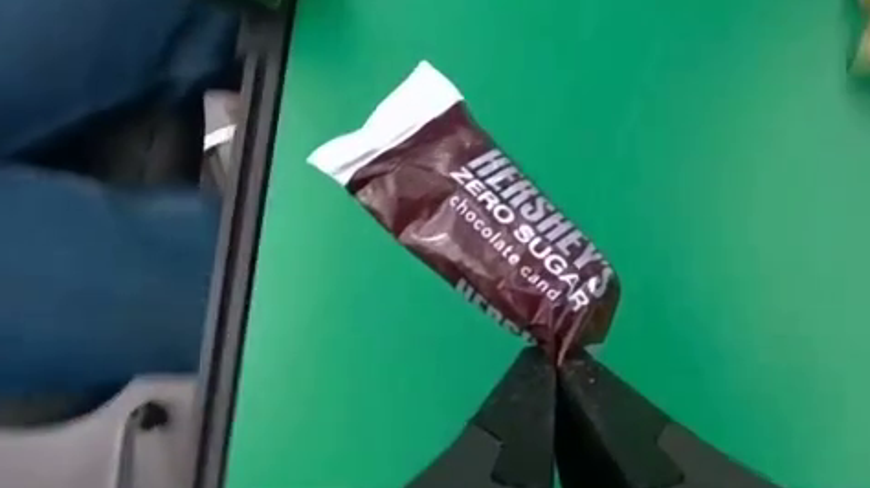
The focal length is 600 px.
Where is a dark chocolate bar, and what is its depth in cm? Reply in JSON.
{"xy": [450, 197], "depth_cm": 10.3}
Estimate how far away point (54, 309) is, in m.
0.451
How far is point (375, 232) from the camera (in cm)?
25.1
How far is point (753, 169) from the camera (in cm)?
21.0
